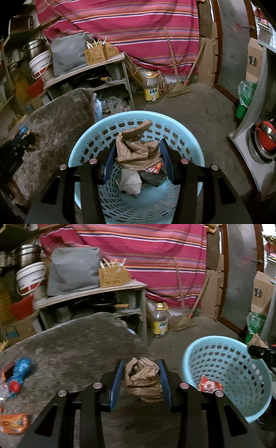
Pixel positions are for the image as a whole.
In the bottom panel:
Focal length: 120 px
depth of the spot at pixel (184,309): 1.314 m
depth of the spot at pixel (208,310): 1.475 m
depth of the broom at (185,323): 1.309 m
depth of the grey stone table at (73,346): 0.292 m
